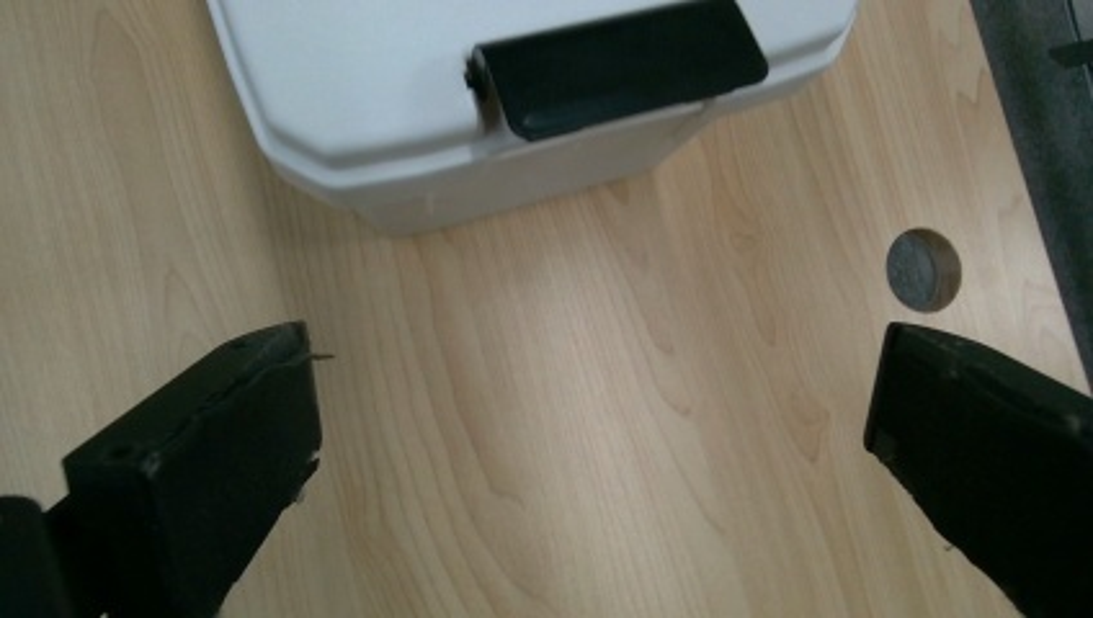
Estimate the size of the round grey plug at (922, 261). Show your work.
True size ≈ 5.0 cm
Edge pixels: (922, 227), (922, 312)
Size in pixels = 312 - 227 = 85 px
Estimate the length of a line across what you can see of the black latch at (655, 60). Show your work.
True size ≈ 7.3 cm
Edge pixels: (479, 99), (753, 40)
Size in pixels = √((753 - 479)² + (99 - 40)²) = 280 px
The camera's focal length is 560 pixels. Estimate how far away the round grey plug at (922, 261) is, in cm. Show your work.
Depth = focal length × true size / size in pixels = 560 × 5.0 / 85 = 32.9 cm
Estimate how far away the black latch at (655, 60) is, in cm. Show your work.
Depth = focal length × true size / size in pixels = 560 × 7.3 / 280 = 14.6 cm
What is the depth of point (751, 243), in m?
0.305
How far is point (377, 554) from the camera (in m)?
0.264
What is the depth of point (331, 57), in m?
0.136
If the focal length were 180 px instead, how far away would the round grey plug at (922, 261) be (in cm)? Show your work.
Depth = focal length × true size / size in pixels = 180 × 5.0 / 85 = 10.6 cm
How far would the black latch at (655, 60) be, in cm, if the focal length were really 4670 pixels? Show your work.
Depth = focal length × true size / size in pixels = 4670 × 7.3 / 280 = 121.8 cm
